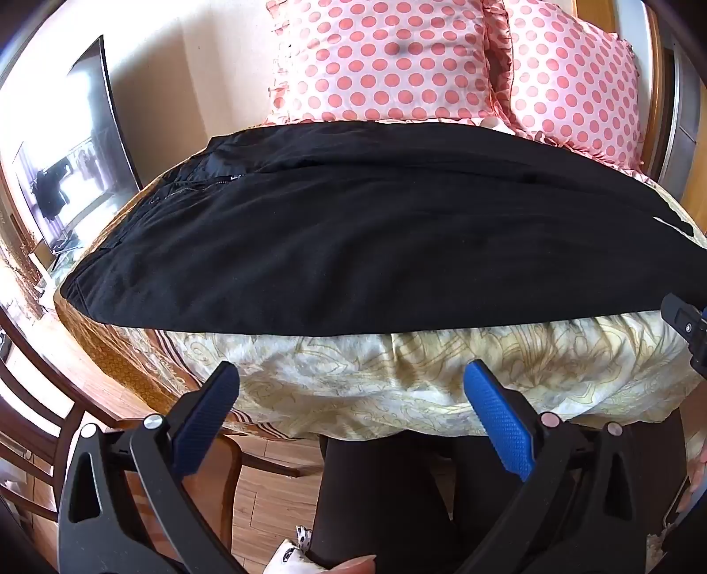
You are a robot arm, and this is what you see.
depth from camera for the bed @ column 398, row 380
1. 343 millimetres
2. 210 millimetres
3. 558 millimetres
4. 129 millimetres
4.

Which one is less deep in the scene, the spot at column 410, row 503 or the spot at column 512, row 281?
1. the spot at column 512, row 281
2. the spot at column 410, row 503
1.

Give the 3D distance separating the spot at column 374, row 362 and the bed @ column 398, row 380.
17 millimetres.

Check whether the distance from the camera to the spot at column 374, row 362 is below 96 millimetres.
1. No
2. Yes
1.

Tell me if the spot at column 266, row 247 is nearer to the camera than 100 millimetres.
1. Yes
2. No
2.

